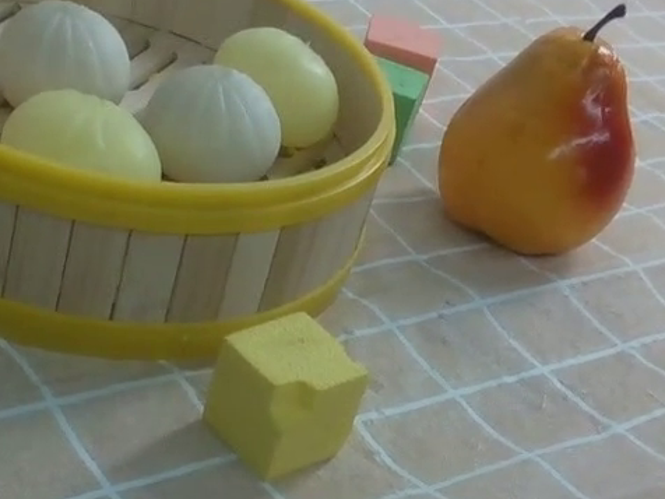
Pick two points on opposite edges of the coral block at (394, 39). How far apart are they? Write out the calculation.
Real span ≈ 3.7 cm
Opposite edges: (368, 30), (437, 56)
Span in the image = √((437 - 368)² + (56 - 30)²) = 74 px
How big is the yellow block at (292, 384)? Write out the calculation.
Real span ≈ 4.8 cm
Opposite edges: (230, 445), (337, 342)
Span in the image = √((337 - 230)² + (445 - 342)²) = 149 px
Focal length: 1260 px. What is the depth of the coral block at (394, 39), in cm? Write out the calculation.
Depth = focal length · real span / span in the image = 1260 · 3.7 / 74 = 63.0 cm
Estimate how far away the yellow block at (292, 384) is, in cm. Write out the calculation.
Depth = focal length · real span / span in the image = 1260 · 4.8 / 149 = 40.6 cm
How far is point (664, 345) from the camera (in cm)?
53.1
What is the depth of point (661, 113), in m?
0.754
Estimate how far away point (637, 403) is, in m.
0.489
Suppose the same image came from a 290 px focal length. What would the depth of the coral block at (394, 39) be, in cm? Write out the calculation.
Depth = focal length · real span / span in the image = 290 · 3.7 / 74 = 14.5 cm
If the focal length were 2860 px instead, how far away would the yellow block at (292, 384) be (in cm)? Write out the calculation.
Depth = focal length · real span / span in the image = 2860 · 4.8 / 149 = 92.1 cm
